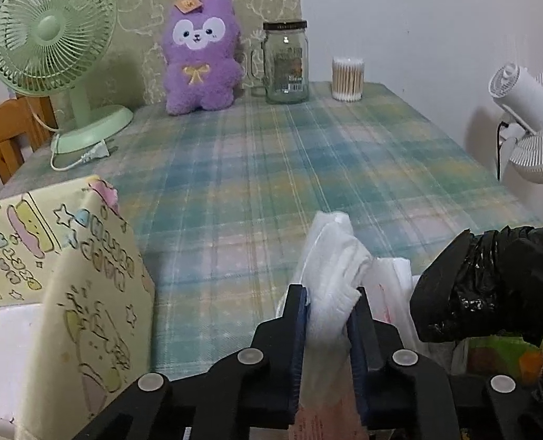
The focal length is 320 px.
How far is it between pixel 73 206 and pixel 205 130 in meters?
0.31

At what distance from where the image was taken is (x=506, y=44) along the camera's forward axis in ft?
1.79

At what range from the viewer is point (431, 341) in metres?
0.13

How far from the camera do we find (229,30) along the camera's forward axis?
481mm

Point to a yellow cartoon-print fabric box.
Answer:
(30, 290)

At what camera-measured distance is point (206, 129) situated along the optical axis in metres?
0.46

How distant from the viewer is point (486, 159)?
0.75m

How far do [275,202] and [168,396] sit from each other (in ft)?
0.78

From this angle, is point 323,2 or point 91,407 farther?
point 323,2

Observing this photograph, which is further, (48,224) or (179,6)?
(179,6)

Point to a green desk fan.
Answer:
(56, 54)

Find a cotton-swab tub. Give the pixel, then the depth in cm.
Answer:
(347, 78), 49.6 cm

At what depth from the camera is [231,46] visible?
497mm

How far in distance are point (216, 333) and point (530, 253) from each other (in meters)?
0.18

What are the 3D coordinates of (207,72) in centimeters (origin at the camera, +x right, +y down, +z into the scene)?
(-11.1, -23.8, 48.5)

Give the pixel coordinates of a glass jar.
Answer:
[286,62]

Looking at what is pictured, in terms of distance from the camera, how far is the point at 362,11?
0.52 metres

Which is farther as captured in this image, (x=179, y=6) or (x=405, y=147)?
(x=179, y=6)

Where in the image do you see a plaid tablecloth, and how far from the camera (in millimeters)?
[293, 159], 362 millimeters

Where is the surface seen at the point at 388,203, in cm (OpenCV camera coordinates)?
(10.6, -1.5, 28.1)

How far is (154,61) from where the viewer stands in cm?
55.7

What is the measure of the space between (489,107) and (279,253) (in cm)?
75.0

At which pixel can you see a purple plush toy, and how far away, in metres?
(201, 54), 0.473 metres
